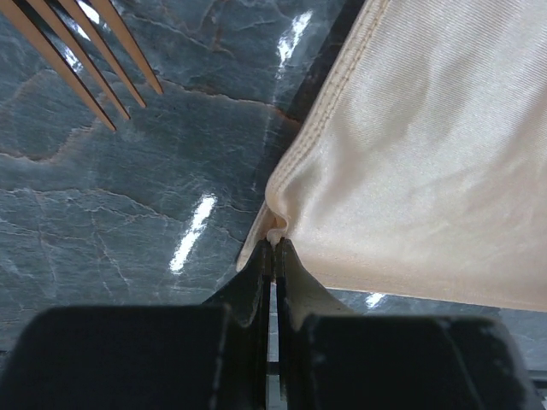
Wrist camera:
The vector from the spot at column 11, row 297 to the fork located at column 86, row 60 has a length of 12.3 centimetres.
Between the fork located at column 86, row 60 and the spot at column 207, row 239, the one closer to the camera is the fork located at column 86, row 60.
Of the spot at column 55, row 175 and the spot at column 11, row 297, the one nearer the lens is the spot at column 55, row 175.
